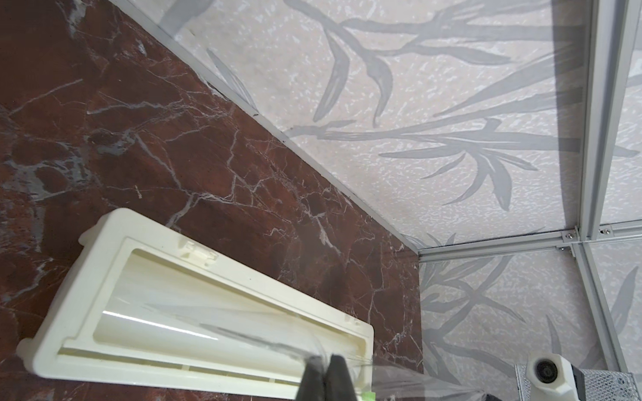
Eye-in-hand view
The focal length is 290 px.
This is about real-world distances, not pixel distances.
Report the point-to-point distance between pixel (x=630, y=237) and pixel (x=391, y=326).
Approx. 569 mm
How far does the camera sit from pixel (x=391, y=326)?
Approx. 611 mm
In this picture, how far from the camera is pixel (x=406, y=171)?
Approx. 556 mm
